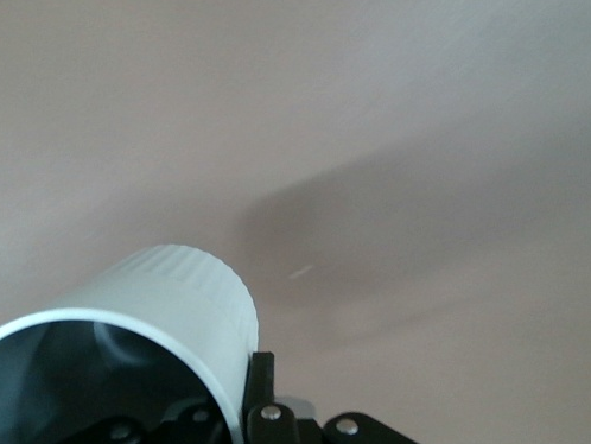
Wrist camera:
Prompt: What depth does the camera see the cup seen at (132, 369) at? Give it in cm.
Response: 19 cm.

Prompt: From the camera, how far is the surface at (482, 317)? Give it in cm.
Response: 30 cm.

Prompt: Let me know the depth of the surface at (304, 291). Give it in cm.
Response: 29 cm.

